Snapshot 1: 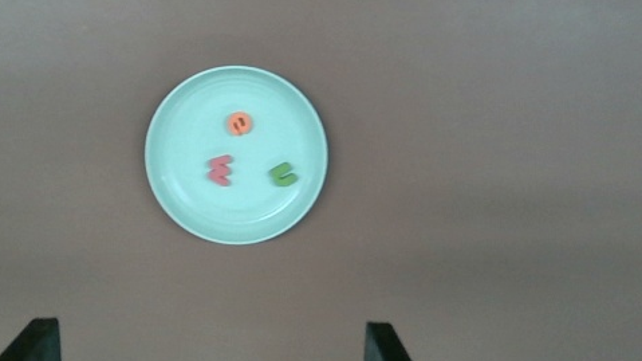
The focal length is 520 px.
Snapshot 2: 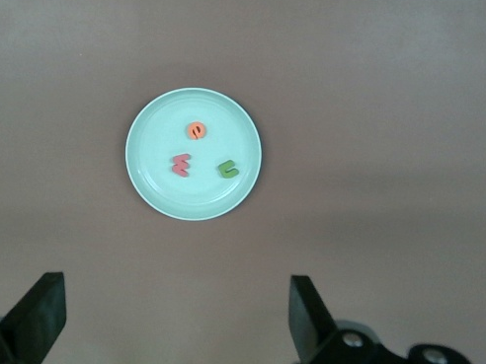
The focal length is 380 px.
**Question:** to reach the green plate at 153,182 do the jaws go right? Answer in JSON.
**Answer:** {"result": false}

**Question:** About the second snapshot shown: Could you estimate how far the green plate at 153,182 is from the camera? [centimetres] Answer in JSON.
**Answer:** {"result_cm": 58.5}

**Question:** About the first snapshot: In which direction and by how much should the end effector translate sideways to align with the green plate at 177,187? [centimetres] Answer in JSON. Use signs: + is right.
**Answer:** {"right_cm": -6.9}

